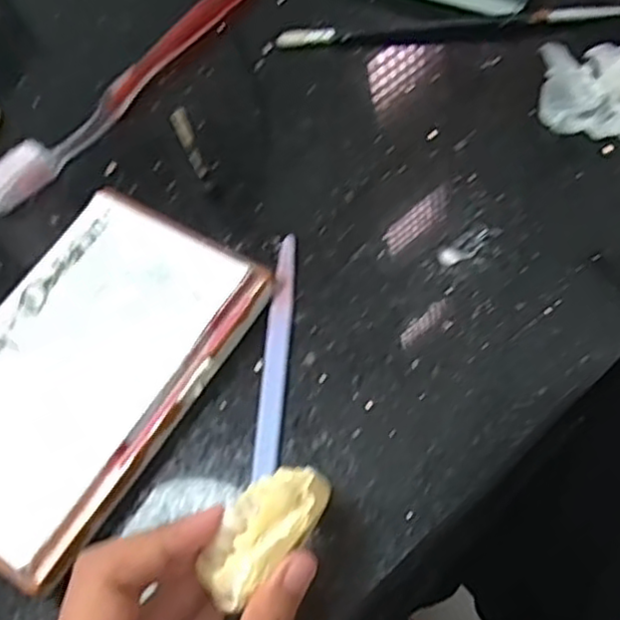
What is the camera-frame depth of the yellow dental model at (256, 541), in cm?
23.5
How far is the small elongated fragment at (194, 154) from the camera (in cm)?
31.9
